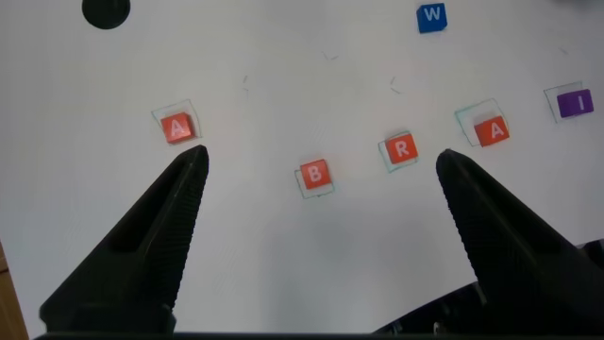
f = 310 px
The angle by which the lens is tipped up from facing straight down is 4 deg.
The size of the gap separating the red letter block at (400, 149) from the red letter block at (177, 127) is 23.0 cm.
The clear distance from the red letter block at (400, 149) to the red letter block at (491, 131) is 8.1 cm.
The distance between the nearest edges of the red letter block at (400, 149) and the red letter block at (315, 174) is 7.5 cm.
